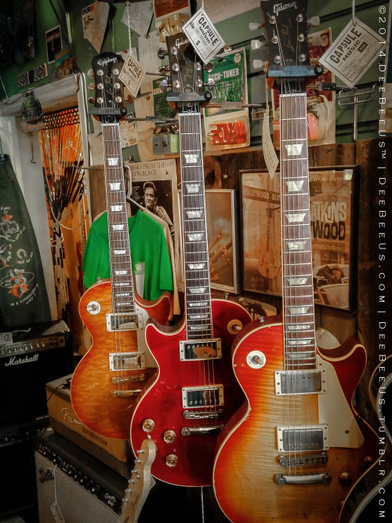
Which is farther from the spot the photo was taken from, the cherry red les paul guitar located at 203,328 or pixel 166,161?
Pixel 166,161
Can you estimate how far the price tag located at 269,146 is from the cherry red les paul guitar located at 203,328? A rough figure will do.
Around 42 centimetres
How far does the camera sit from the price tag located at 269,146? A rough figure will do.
Around 150 centimetres
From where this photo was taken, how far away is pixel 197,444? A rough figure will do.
Around 159 centimetres
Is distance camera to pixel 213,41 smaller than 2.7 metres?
Yes
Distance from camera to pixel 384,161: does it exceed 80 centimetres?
Yes
